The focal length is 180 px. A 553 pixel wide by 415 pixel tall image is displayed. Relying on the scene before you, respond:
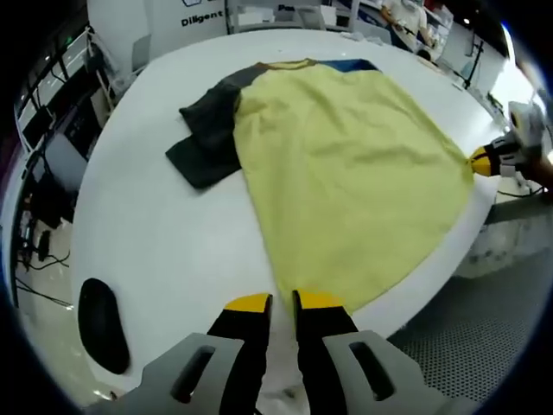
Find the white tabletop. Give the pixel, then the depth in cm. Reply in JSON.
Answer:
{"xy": [155, 251], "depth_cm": 13.6}

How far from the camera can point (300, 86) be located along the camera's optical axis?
25.3 cm

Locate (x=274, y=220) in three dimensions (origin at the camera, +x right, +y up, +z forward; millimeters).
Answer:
(-5, -11, 150)

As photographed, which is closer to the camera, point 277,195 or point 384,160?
point 277,195

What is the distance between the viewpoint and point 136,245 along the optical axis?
0.450 feet

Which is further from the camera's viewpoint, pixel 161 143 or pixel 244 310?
pixel 161 143

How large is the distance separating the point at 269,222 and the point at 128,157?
23.2 centimetres

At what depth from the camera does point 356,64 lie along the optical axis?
0.979ft

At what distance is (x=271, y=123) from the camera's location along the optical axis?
0.665 feet

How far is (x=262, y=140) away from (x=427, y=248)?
0.21 metres

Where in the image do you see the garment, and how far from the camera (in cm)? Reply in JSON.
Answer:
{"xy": [346, 172], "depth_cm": 17.2}

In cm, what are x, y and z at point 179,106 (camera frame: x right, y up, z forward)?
(-17.0, 16.9, 24.1)

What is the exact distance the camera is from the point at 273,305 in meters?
0.12

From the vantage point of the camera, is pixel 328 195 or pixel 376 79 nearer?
pixel 328 195

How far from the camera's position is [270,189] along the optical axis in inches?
6.42

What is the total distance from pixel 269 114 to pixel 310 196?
12.6 cm

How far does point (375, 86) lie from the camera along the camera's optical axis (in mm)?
248

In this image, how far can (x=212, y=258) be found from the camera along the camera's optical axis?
13.6 cm

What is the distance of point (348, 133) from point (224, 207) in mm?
165
